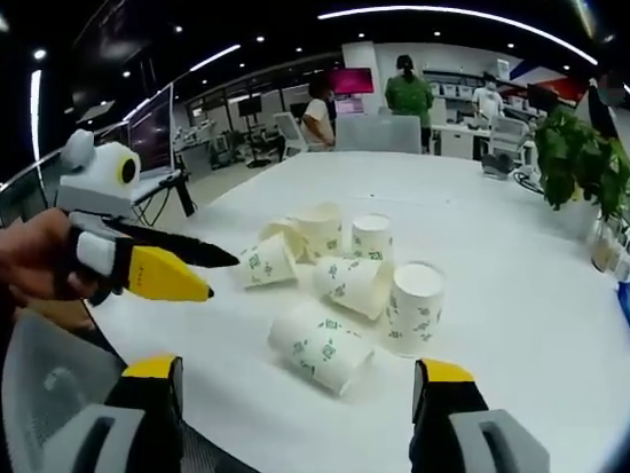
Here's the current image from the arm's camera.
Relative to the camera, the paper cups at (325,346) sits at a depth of 19.6 cm.
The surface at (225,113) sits 478.1 cm from the camera.
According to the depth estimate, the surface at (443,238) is 41.5 cm from the camera.
